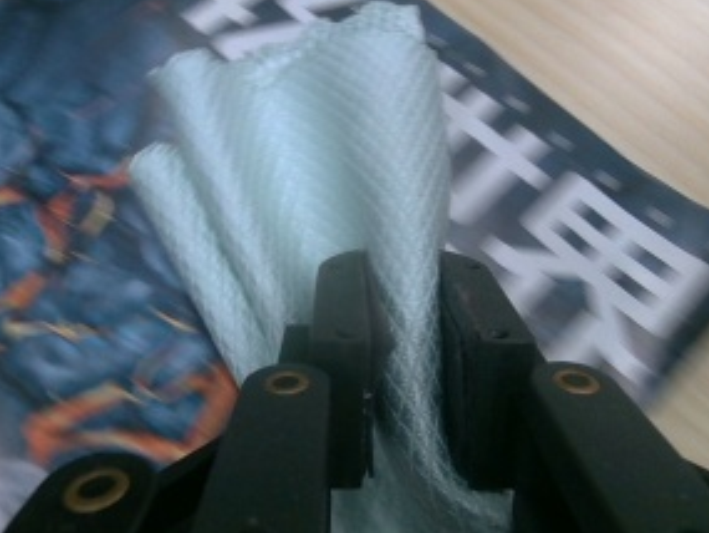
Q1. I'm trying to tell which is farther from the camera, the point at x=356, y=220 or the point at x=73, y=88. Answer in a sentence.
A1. Of the point at x=356, y=220 and the point at x=73, y=88, the one with the larger depth is the point at x=73, y=88.

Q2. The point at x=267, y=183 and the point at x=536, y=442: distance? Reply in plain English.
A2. Straight-line distance, the point at x=267, y=183 to the point at x=536, y=442: 63 millimeters.

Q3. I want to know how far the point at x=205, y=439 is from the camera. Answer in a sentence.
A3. The photo places the point at x=205, y=439 at a depth of 107 millimeters.

